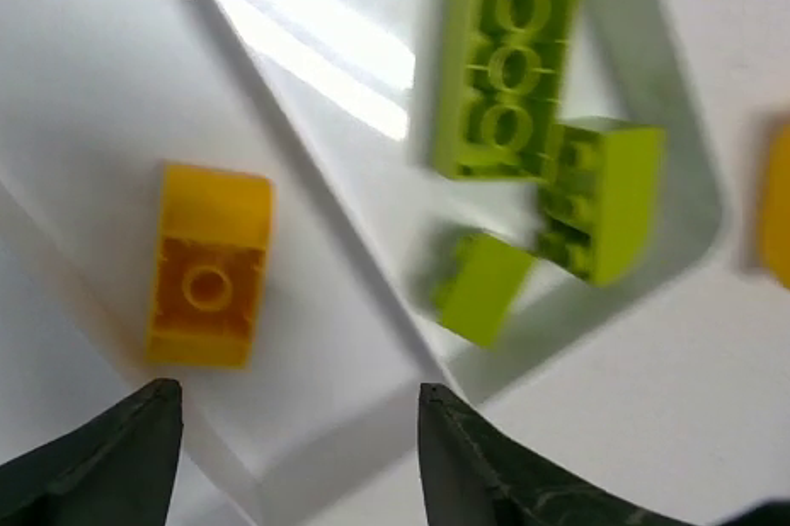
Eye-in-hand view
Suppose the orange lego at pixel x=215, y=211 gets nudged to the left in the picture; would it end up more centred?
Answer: No.
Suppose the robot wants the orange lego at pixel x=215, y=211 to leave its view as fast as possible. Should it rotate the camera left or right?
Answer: Right.
